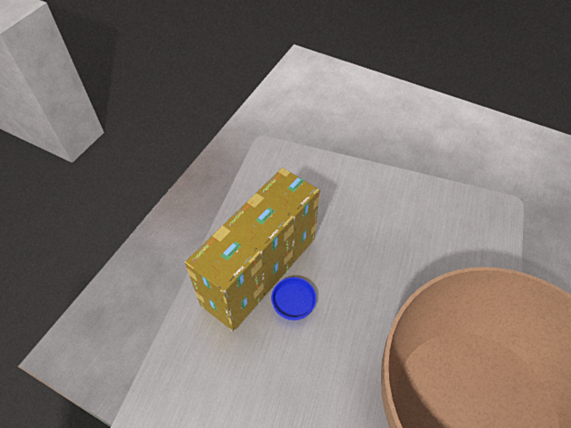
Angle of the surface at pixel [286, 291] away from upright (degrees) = 89
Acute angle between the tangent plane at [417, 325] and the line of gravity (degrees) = 20
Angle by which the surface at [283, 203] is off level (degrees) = 0
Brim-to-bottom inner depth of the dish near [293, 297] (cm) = 1
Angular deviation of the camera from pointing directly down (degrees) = 35
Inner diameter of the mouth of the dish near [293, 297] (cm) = 5
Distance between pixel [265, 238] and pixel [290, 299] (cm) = 12
